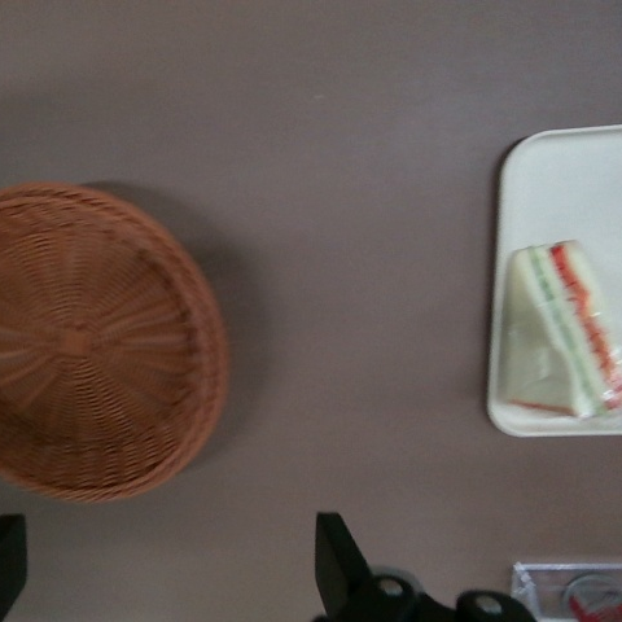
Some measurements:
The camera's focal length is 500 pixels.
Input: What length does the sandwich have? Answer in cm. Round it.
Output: Approximately 14 centimetres.
